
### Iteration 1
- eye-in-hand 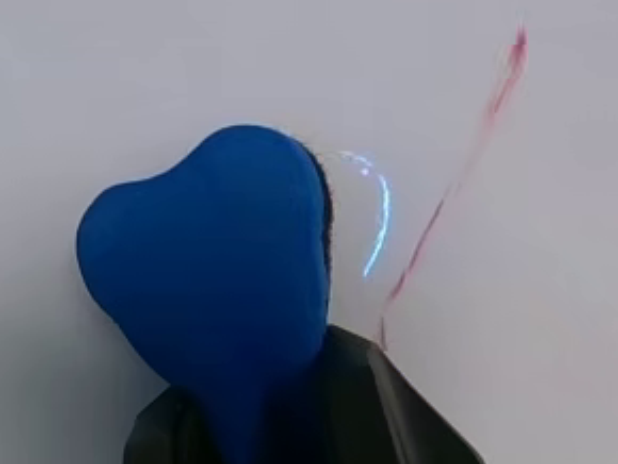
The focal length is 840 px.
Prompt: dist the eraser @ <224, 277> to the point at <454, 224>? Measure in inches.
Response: 2.3 in.

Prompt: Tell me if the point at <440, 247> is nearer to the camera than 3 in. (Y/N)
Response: N.

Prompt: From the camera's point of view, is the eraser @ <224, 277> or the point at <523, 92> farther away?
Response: The point at <523, 92>.


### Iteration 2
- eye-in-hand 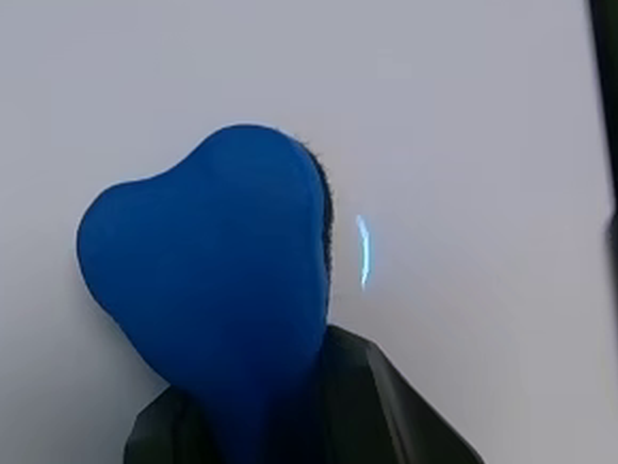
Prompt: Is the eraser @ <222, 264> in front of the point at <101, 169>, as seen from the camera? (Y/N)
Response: Y.

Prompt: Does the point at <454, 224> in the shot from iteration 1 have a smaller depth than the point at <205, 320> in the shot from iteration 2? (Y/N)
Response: N.

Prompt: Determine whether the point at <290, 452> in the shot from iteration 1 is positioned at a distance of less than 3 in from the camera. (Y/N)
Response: N.

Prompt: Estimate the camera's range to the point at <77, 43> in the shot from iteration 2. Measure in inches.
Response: 7.0 in.

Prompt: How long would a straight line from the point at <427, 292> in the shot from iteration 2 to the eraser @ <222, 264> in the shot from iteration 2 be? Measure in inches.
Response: 2.2 in.

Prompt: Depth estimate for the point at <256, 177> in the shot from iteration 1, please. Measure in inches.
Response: 4.8 in.

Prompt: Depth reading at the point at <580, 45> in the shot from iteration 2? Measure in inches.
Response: 6.4 in.

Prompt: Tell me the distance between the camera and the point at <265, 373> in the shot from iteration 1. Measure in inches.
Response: 4.5 in.

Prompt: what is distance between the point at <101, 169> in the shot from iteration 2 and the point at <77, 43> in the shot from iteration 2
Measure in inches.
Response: 1.1 in.

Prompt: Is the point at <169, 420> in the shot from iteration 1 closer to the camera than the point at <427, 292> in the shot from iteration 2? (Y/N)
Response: Y.

